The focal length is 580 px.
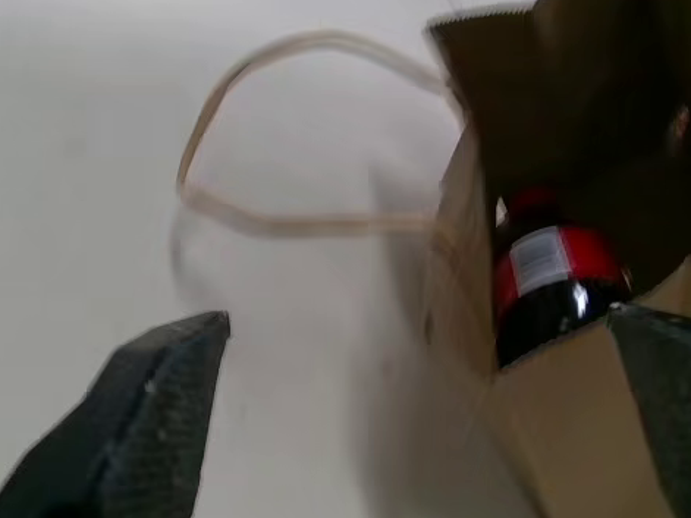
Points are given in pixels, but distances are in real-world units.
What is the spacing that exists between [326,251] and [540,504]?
13.4cm

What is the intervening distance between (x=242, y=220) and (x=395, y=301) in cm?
7.5

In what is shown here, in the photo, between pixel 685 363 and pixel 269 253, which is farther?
pixel 269 253

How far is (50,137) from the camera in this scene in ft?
0.779

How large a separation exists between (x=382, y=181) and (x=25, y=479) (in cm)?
26.6

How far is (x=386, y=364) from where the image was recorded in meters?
0.231

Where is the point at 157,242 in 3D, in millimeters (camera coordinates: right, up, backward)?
(-72, 6, -223)

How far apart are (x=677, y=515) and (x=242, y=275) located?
177mm

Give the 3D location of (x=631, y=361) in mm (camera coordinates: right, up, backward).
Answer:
(49, -17, -96)

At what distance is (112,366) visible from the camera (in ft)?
0.242

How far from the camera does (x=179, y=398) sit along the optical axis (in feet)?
0.252

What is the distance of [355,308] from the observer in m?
0.244

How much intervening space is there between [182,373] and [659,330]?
0.231 feet

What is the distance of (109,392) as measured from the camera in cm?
6.8

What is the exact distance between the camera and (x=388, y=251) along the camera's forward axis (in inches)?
10.89

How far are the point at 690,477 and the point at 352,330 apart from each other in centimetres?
16.5

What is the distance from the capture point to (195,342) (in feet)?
0.280

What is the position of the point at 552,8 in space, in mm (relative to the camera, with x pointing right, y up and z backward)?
(89, 108, -248)

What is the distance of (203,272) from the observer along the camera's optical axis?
0.731 feet
